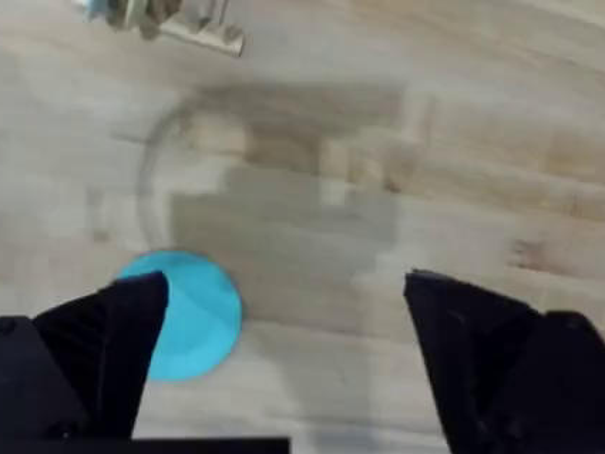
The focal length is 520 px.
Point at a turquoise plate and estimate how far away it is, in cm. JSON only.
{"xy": [188, 313], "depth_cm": 44.7}
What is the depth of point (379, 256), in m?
0.47
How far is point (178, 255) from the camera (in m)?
0.43
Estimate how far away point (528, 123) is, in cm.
46.7
